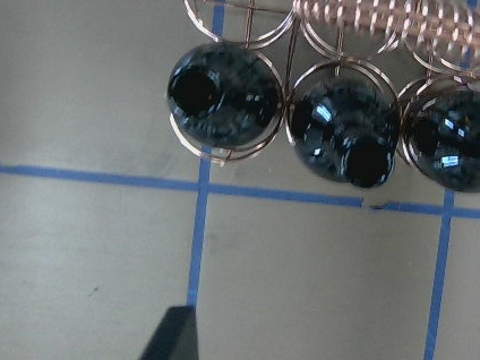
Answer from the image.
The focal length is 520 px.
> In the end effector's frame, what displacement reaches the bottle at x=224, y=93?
The move is 5.3 cm left, 6.4 cm up and 8.8 cm forward.
